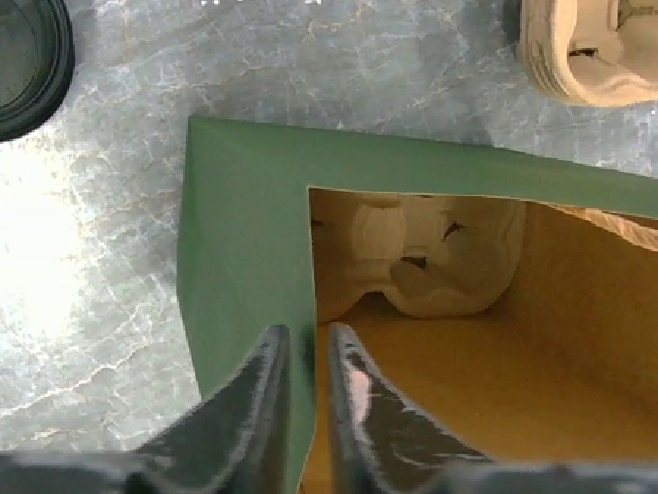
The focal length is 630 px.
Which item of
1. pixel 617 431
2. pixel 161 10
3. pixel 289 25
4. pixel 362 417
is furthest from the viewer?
pixel 289 25

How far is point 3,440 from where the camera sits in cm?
39.3

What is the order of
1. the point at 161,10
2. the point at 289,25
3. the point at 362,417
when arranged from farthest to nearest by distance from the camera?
the point at 289,25 > the point at 161,10 > the point at 362,417

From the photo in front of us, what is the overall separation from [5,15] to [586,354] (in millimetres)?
336

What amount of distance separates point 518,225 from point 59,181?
284 millimetres

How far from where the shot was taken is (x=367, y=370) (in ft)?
0.368

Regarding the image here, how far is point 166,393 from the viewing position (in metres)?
0.418

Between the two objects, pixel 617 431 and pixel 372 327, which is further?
pixel 372 327

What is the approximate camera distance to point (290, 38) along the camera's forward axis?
383 mm

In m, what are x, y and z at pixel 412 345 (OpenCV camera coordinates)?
(0.049, 0.058, 0.377)

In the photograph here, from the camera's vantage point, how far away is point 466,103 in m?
0.428

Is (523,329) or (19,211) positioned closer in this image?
(19,211)

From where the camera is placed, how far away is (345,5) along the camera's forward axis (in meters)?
0.387

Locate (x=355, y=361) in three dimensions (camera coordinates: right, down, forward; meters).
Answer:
(0.005, 0.021, 0.116)

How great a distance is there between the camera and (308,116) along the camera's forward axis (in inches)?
15.71

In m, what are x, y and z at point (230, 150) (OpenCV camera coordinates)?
(-0.039, -0.038, 0.251)

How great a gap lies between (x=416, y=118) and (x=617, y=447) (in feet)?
0.773

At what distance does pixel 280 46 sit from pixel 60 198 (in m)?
0.158

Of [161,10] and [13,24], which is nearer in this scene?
[13,24]

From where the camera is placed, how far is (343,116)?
40.4 cm

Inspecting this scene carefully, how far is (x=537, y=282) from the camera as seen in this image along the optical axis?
15.44 inches

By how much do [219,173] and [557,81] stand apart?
8.14 inches

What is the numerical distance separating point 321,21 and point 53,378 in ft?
0.910
